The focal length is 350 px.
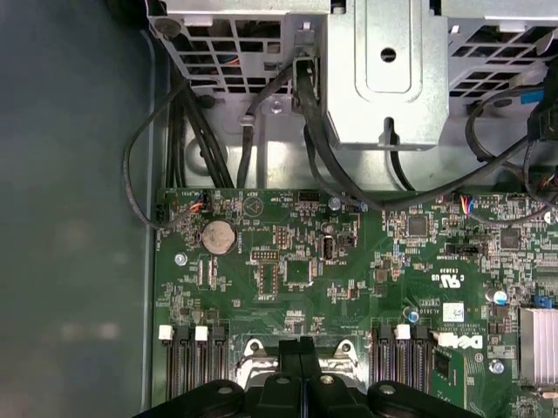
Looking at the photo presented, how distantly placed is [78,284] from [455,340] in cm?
20.9

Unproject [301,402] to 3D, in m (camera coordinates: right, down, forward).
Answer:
(0.007, 0.056, 0.101)

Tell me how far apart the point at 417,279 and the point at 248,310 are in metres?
0.105

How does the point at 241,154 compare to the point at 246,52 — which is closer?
the point at 246,52

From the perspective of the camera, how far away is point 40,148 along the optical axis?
0.377 feet

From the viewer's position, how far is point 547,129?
0.535ft

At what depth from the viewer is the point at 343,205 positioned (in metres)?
0.215

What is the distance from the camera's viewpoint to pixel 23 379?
0.351 feet

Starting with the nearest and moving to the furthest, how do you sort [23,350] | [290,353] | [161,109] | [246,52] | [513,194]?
[23,350]
[290,353]
[246,52]
[161,109]
[513,194]

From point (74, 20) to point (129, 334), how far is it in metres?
0.149

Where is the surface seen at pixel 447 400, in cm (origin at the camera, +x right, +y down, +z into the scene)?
(9.4, 10.3, 18.8)

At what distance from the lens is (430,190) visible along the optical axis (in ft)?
0.748

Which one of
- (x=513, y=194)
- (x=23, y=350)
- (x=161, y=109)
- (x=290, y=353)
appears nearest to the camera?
(x=23, y=350)

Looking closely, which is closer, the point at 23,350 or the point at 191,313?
the point at 23,350

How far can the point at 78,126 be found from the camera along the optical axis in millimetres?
135

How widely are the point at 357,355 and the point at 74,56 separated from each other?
8.27 inches

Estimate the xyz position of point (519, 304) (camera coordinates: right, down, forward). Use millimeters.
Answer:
(150, 57, 212)

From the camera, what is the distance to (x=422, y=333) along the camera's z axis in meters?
0.193

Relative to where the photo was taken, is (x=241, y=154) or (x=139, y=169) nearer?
(x=139, y=169)

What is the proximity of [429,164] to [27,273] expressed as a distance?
22.3cm

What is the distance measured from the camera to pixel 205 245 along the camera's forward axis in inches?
8.17

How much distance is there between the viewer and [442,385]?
7.58 inches

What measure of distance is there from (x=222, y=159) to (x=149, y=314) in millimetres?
106
